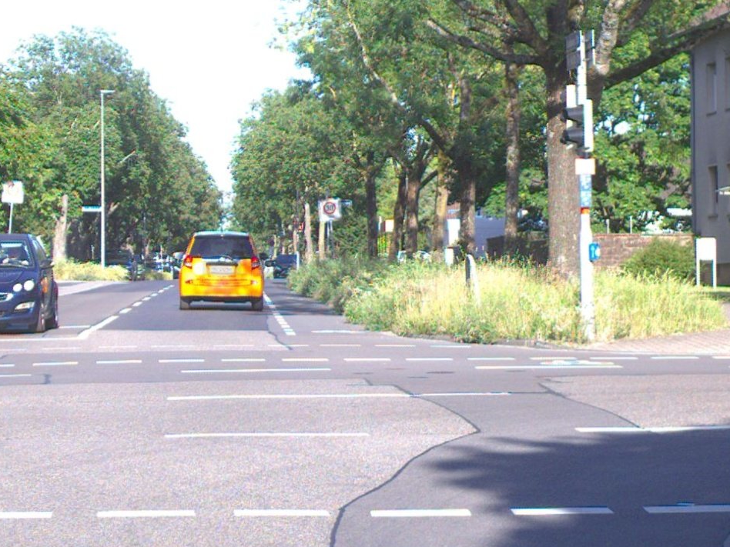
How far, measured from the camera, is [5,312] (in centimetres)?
3699

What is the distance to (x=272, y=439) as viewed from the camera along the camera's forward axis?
60.2 feet

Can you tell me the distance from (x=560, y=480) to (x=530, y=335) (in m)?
18.4

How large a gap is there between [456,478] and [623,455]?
5.95ft

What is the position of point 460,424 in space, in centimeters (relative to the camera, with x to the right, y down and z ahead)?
(71, 111, 1967)

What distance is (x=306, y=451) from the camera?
56.4ft

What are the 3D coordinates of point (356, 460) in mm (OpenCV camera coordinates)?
(-57, 1164, 16509)

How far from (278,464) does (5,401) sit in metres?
7.02

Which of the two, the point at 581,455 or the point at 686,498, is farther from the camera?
the point at 581,455

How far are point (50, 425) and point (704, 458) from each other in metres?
5.45

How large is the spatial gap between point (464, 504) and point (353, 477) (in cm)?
157

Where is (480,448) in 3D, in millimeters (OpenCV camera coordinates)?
(767, 1148, 17473)

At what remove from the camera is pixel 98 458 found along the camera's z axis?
54.8 ft

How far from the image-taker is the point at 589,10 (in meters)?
39.0

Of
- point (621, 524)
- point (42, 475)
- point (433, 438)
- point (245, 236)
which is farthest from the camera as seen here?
point (245, 236)

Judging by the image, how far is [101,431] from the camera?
1910 centimetres

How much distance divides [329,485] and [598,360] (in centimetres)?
1372

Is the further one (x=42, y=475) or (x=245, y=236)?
(x=245, y=236)

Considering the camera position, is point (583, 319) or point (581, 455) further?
point (583, 319)

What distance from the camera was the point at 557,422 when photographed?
19.7 m

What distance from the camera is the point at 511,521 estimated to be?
1327 centimetres

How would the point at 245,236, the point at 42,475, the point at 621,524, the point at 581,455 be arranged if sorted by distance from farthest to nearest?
1. the point at 245,236
2. the point at 581,455
3. the point at 42,475
4. the point at 621,524

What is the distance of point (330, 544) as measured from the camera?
1223 centimetres
